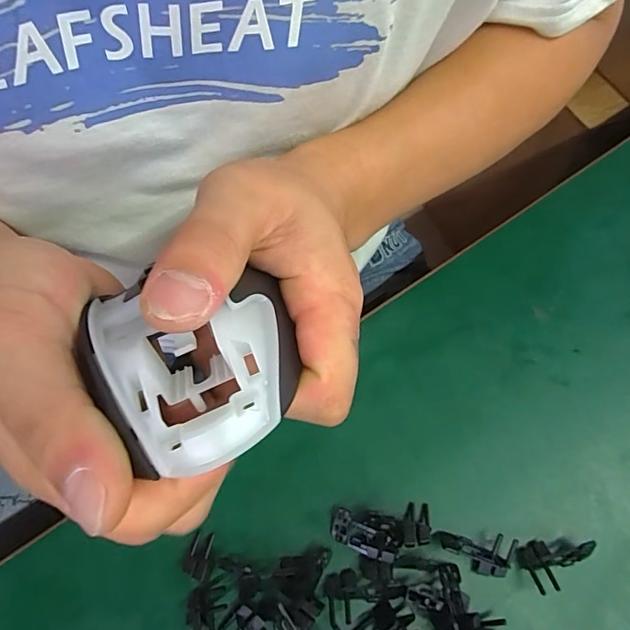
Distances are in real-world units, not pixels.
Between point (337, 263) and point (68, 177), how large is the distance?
0.151 meters

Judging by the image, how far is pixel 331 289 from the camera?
164mm

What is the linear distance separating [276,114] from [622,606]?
1.106 feet

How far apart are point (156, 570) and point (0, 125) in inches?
9.93

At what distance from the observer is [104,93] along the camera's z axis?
0.674 ft

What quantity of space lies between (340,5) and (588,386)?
0.292 metres

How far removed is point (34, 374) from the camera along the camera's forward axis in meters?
0.140

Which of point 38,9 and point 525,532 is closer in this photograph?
point 38,9

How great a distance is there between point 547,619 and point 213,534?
0.205 metres

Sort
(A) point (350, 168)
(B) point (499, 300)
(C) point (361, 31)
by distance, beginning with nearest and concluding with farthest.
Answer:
(C) point (361, 31)
(A) point (350, 168)
(B) point (499, 300)

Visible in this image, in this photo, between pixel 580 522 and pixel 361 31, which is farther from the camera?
pixel 580 522

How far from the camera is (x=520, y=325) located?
35.3cm

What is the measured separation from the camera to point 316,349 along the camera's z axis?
5.98 inches

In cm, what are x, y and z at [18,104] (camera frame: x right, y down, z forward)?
(-12.2, -8.7, 19.3)

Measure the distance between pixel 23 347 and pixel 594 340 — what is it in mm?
359

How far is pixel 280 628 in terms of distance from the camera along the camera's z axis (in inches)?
10.65

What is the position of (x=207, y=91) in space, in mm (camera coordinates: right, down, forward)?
(-49, -102, 214)

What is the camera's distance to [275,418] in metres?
0.137

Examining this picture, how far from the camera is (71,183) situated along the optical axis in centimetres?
23.6

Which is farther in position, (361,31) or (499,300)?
(499,300)

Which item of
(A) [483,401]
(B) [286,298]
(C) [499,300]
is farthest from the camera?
(C) [499,300]

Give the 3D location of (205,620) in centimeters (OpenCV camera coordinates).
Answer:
(-6.3, 17.7, 27.3)

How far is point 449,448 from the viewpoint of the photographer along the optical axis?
0.317 meters
